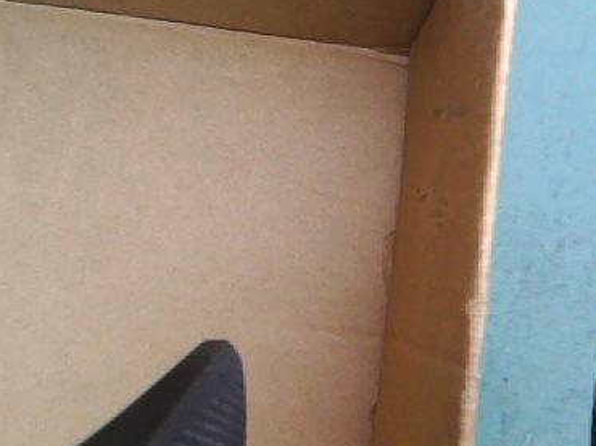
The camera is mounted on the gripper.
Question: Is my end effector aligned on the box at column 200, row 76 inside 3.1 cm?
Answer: No.

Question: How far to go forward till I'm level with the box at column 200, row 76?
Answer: 5.9 in ahead.

